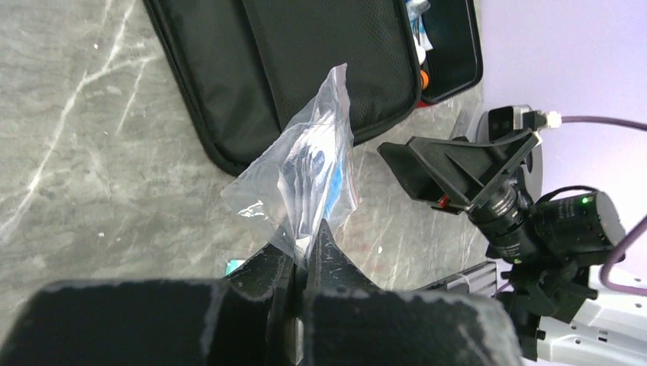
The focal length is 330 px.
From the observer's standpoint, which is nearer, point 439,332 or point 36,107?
point 439,332

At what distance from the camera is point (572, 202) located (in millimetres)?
325

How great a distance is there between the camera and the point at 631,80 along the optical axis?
61.3 cm

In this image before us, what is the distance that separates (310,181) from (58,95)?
182 millimetres

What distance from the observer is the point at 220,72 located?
26.1 centimetres

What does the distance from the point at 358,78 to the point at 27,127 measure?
0.248m

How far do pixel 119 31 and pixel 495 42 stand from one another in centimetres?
82.4

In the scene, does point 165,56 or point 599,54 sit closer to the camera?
point 165,56

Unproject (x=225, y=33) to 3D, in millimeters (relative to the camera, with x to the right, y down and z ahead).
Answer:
(-77, -120, 258)

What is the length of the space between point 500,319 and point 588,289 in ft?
1.407

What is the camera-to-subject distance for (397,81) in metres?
0.328

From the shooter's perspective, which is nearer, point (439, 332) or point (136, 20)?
point (439, 332)

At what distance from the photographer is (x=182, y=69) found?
0.820ft

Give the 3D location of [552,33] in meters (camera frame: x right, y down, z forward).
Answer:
(0.497, -0.327, 0.703)

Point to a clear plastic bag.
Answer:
[309, 179]

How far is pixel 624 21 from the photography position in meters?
0.624

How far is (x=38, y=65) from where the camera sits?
197 millimetres

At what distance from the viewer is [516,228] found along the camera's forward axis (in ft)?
1.159
